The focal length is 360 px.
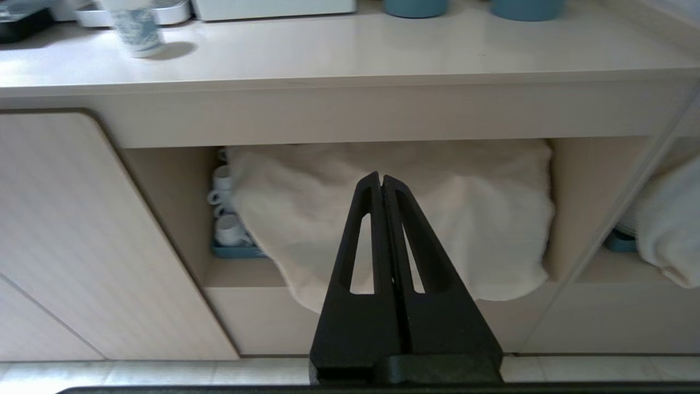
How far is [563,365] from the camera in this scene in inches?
40.58

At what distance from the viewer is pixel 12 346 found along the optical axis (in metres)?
1.002

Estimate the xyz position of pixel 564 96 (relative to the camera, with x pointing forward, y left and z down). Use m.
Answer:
(0.478, -0.286, -0.137)

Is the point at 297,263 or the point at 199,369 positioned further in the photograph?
the point at 199,369

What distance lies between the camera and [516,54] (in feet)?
1.624

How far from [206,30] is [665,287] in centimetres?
109.6

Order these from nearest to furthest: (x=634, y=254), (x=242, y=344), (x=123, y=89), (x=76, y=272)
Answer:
(x=123, y=89) → (x=76, y=272) → (x=634, y=254) → (x=242, y=344)

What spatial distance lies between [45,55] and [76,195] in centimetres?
22.5

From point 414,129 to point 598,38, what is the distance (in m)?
0.310

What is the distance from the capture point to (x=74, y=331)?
938 millimetres

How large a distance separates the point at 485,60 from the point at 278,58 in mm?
290

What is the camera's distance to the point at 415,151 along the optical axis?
31.78 inches

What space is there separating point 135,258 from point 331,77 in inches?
22.06

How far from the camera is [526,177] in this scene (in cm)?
77.1

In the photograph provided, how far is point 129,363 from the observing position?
1.078 meters

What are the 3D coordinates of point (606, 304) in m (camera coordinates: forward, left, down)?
(0.852, -0.615, 0.258)

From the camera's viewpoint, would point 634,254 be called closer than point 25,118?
No

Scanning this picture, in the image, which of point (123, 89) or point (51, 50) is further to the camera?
point (51, 50)

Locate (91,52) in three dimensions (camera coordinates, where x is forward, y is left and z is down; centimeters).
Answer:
(55.5, 41.2, -22.9)

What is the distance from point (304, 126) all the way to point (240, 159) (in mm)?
358

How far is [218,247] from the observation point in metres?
0.863

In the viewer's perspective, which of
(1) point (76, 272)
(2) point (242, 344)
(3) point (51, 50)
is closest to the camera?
(3) point (51, 50)

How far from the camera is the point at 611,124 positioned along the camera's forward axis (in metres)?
0.512
